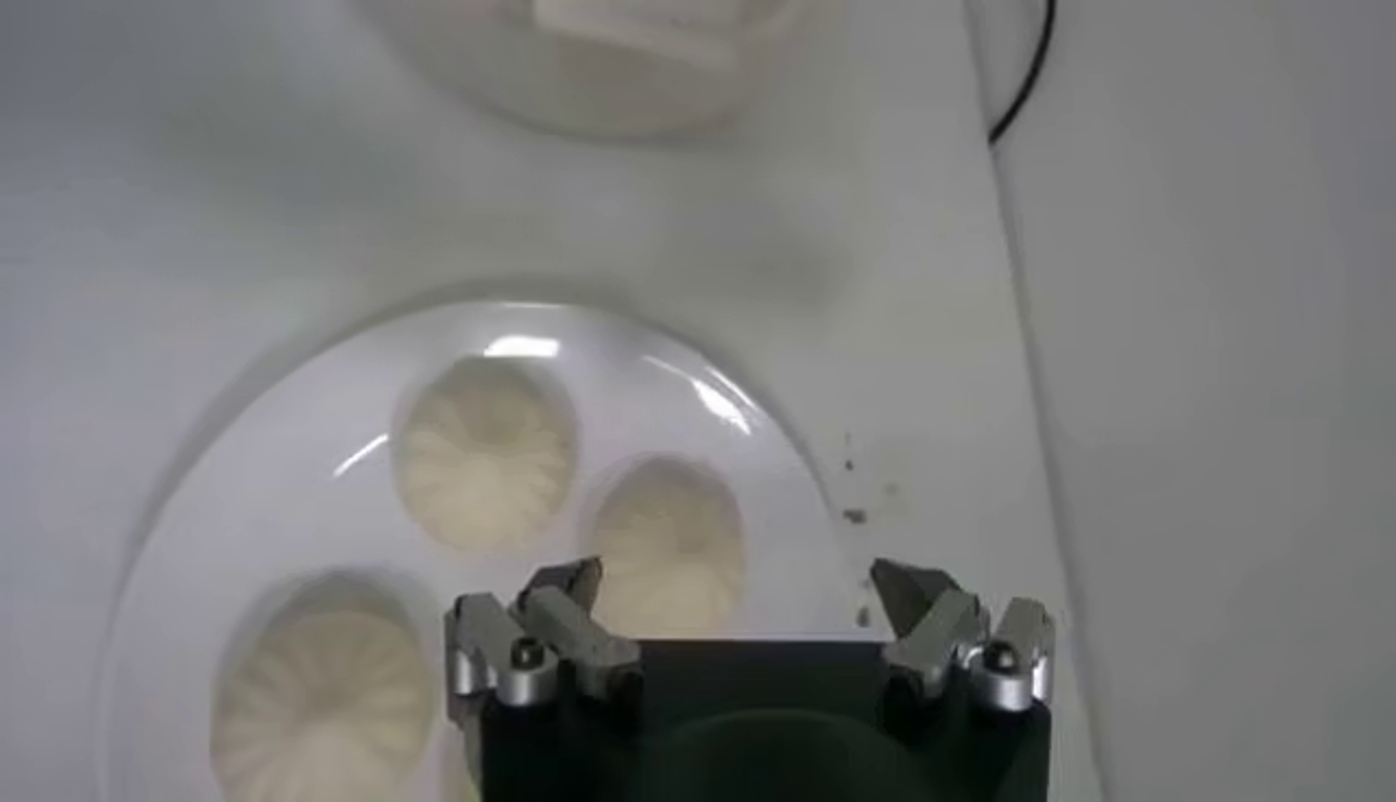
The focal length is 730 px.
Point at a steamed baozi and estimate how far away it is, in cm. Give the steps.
Pixel: (485, 452)
Endpoints: (426, 531), (542, 384)
Size in pixels = sqrt((542 - 426)^2 + (531 - 384)^2) = 187 px
Actual size ≈ 8.6 cm
Depth = focal length * actual size / size in pixels = 730 * 8.6 / 187 = 33.6 cm
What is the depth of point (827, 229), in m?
0.45
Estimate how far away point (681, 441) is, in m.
0.37
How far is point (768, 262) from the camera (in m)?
0.43
